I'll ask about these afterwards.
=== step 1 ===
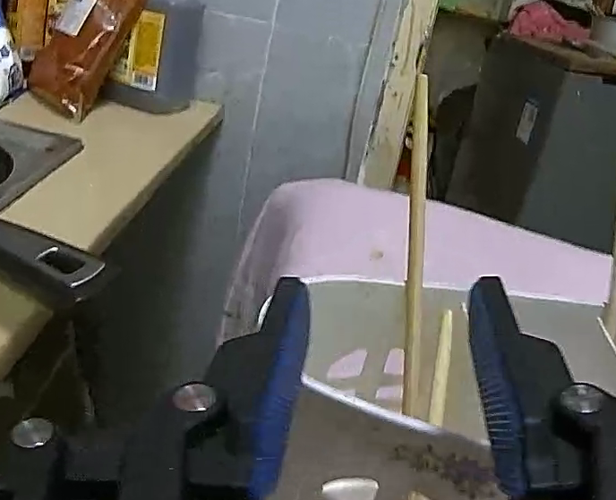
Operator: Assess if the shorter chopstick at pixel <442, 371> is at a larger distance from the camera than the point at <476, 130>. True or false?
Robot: False.
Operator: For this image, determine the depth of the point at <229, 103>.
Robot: 28.6 in, roughly.
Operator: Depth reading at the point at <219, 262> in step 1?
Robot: It's roughly 33.3 in from the lens.
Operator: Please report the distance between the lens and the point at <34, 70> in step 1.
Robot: Close to 23.3 in.
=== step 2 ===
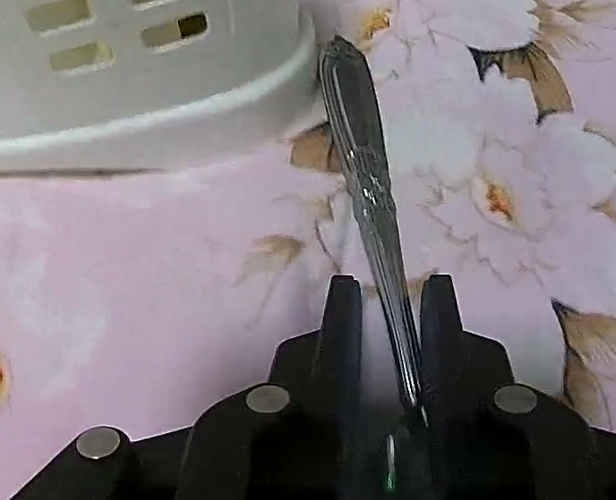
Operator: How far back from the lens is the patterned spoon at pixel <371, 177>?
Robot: Its depth is about 5.5 in.
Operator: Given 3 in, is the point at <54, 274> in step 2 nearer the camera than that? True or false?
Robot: False.
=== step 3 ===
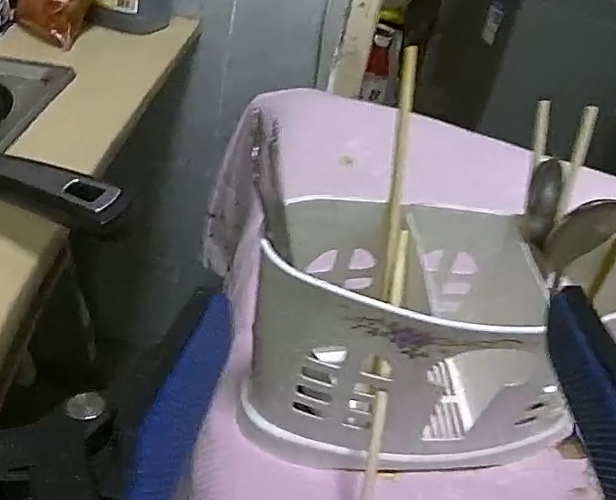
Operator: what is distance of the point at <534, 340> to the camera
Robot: Depth: 7.8 in.
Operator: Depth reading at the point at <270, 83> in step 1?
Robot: 28.0 in from the camera.
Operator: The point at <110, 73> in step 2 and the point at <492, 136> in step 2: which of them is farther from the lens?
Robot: The point at <492, 136> in step 2, I'd say.
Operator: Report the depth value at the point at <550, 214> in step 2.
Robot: About 5.4 in from the camera.
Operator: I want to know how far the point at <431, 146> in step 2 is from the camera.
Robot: Its depth is about 5.8 in.
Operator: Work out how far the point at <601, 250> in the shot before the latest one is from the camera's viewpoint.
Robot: Roughly 5.3 in from the viewpoint.
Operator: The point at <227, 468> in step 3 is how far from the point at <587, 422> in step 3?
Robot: Around 8.6 in, point to point.
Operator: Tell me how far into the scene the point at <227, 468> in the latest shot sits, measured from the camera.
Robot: 10.4 in.
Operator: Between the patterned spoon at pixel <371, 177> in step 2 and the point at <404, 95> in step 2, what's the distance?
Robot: Around 1.3 in.
